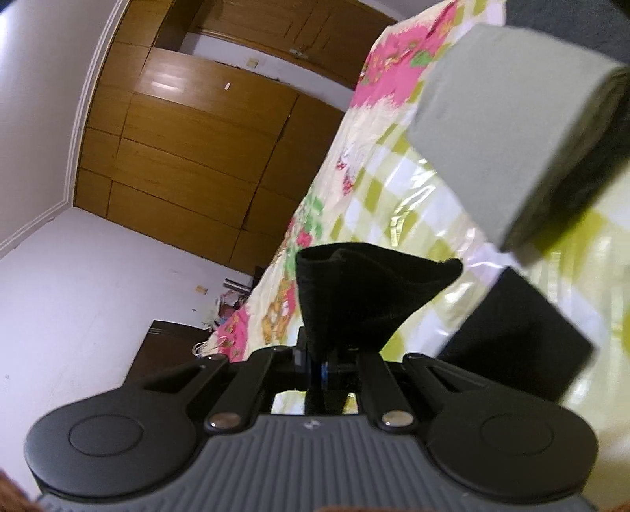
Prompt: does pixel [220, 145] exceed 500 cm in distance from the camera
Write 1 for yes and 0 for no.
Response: 0

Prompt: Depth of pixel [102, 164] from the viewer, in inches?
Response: around 81.5 in

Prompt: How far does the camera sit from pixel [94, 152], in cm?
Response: around 200.0 cm

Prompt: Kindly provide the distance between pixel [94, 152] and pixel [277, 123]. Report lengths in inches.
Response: around 69.1 in

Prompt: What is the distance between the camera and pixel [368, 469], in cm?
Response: around 4.5 cm

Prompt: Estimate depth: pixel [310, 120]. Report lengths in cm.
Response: around 206.6 cm

